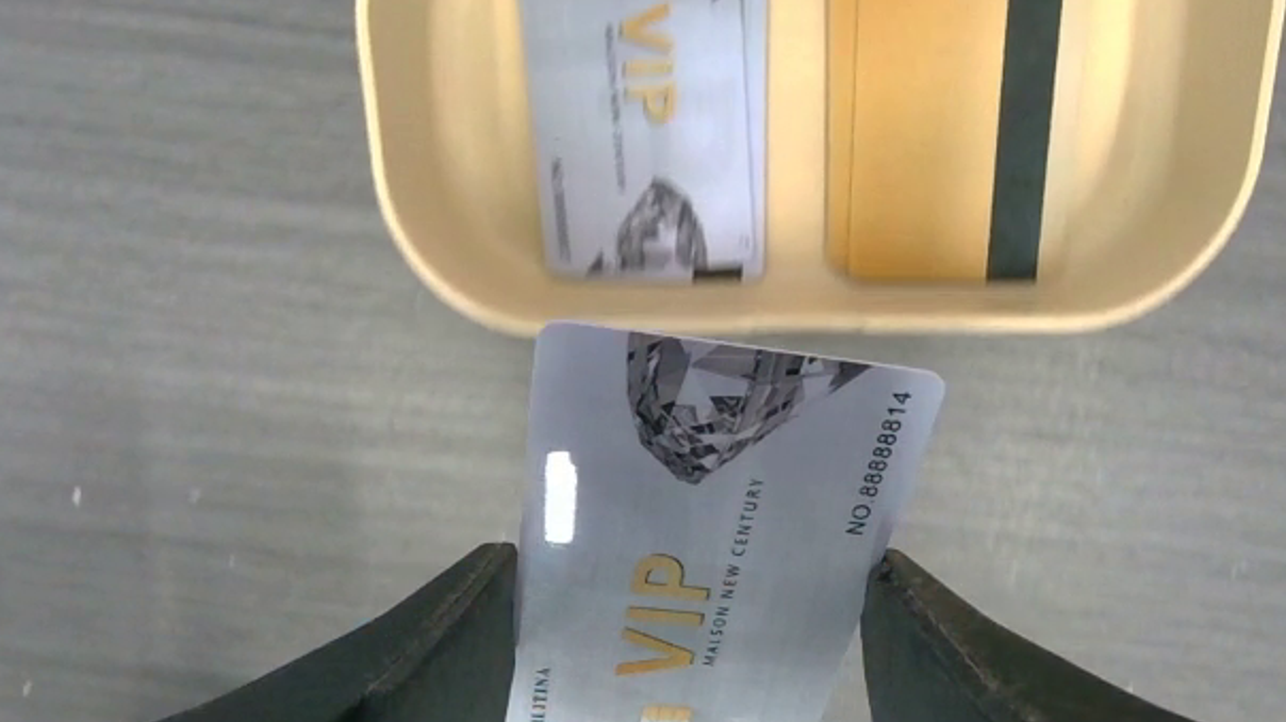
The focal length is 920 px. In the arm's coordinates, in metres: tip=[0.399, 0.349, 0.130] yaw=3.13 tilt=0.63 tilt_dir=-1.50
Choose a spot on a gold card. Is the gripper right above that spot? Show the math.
Gold card: at (920, 107)
Spot straight below the gripper: (685, 570)
Gap right in the image ≈ 0.051 m
Gap up in the image ≈ 0.083 m
Image right, in the arm's axes = (cos(yaw), sin(yaw)) = (cos(3.13), sin(3.13)) = (-1.000, 0.012)
Image up, in the arm's axes = (-sin(yaw), cos(yaw)) = (-0.012, -1.000)
Move = gap right * image right + gap up * image up = 0.051 * (-1.000, 0.012) + 0.083 * (-0.012, -1.000) = (-0.052, -0.082) m
New position = tip + move = (0.399, 0.349) + (-0.052, -0.082) = (0.347, 0.267) m
Distance to move = sqrt((-0.052)^2 + (-0.082)^2) = 0.097 m
Lined up (within 0.02 m)? 0.097 >= 0.02, so no
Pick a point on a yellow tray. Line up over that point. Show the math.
Yellow tray: at (441, 203)
Spot straight below the gripper: (685, 570)
Gap right in the image ≈ -0.067 m
Gap up in the image ≈ 0.060 m
Image right, in the arm's axes = (cos(yaw), sin(yaw)) = (cos(3.13), sin(3.13)) = (-1.000, 0.012)
Image up, in the arm's axes = (-sin(yaw), cos(yaw)) = (-0.012, -1.000)
Move = gap right * image right + gap up * image up = -0.067 * (-1.000, 0.012) + 0.060 * (-0.012, -1.000) = (0.066, -0.061) m
New position = tip + move = (0.399, 0.349) + (0.066, -0.061) = (0.465, 0.288) m
Distance to move = sqrt(0.066^2 + (-0.061)^2) = 0.090 m
Already lined up (within 0.02 m)? 0.090 >= 0.02, so no
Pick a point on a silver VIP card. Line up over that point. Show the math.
Silver VIP card: at (729, 533)
Spot straight below the gripper: (685, 570)
Gap right in the image ≈ 0.007 m
Gap up in the image ≈ 0.010 m
Image right, in the arm's axes = (cos(yaw), sin(yaw)) = (cos(3.13), sin(3.13)) = (-1.000, 0.012)
Image up, in the arm's axes = (-sin(yaw), cos(yaw)) = (-0.012, -1.000)
Move = gap right * image right + gap up * image up = 0.007 * (-1.000, 0.012) + 0.010 * (-0.012, -1.000) = (-0.007, -0.010) m
New position = tip + move = (0.399, 0.349) + (-0.007, -0.010) = (0.392, 0.339) m
Distance to move = sqrt((-0.007)^2 + (-0.010)^2) = 0.012 m
Already lined up (within 0.02 m)? 0.012 < 0.02, so yes
